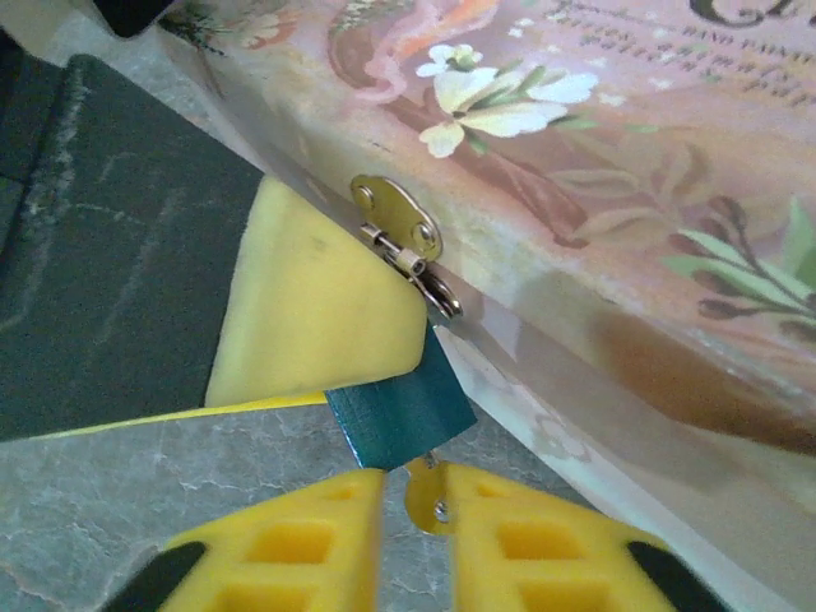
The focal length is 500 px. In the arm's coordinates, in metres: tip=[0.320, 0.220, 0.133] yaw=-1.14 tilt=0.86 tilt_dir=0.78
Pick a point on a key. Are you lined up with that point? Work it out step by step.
Key: at (427, 494)
Going straight down, the gripper lands at: (417, 489)
Error right in the image ≈ 0.002 m
Error up in the image ≈ -0.001 m
Image right, in the arm's axes = (cos(yaw), sin(yaw)) = (cos(-1.14), sin(-1.14)) = (0.418, -0.909)
Image up, in the arm's axes = (-sin(yaw), cos(yaw)) = (0.909, 0.418)
Move = error right * image right + error up * image up = 0.002 * (0.418, -0.909) + (-0.001) * (0.909, 0.418) = (0.000, -0.002) m
Target = tip + move = (0.320, 0.220) + (0.000, -0.002) = (0.320, 0.218) m
Distance to move = sqrt(0.000^2 + (-0.002)^2) = 0.002 m
Lined up (within 0.02 m)? 0.002 < 0.02, so yes
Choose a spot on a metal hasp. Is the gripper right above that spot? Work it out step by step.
Metal hasp: at (398, 223)
Going straight down, the gripper lands at: (417, 489)
Error right in the image ≈ 0.004 m
Error up in the image ≈ 0.047 m
Image right, in the arm's axes = (cos(yaw), sin(yaw)) = (cos(-1.14), sin(-1.14)) = (0.418, -0.909)
Image up, in the arm's axes = (-sin(yaw), cos(yaw)) = (0.909, 0.418)
Move = error right * image right + error up * image up = 0.004 * (0.418, -0.909) + 0.047 * (0.909, 0.418) = (0.044, 0.016) m
Target = tip + move = (0.320, 0.220) + (0.044, 0.016) = (0.364, 0.236) m
Distance to move = sqrt(0.044^2 + 0.016^2) = 0.047 m
Lined up (within 0.02 m)? 0.047 >= 0.02, so no
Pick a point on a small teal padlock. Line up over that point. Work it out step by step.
Small teal padlock: at (398, 415)
Going straight down, the gripper lands at: (417, 489)
Error right in the image ≈ 0.000 m
Error up in the image ≈ 0.013 m
Image right, in the arm's axes = (cos(yaw), sin(yaw)) = (cos(-1.14), sin(-1.14)) = (0.418, -0.909)
Image up, in the arm's axes = (-sin(yaw), cos(yaw)) = (0.909, 0.418)
Move = error right * image right + error up * image up = 0.000 * (0.418, -0.909) + 0.013 * (0.909, 0.418) = (0.012, 0.005) m
Target = tip + move = (0.320, 0.220) + (0.012, 0.005) = (0.332, 0.225) m
Distance to move = sqrt(0.012^2 + 0.005^2) = 0.013 m
Lined up already (within 0.02 m)? 0.013 < 0.02, so yes
